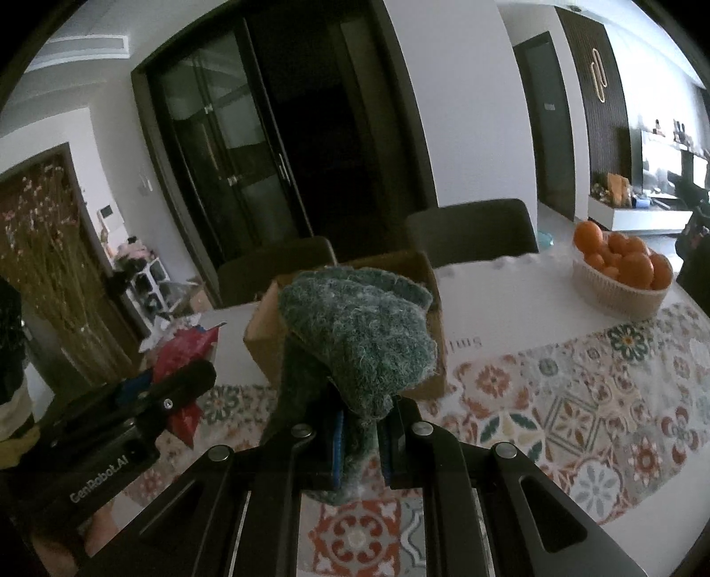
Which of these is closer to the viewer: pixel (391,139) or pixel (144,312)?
pixel (391,139)
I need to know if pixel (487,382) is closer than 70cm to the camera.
yes
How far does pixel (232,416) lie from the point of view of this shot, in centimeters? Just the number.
39.7
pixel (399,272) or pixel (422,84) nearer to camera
pixel (399,272)
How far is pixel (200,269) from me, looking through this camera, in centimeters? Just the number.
162.5
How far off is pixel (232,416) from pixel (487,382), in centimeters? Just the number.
40.1
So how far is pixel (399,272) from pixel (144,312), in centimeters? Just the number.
205.6
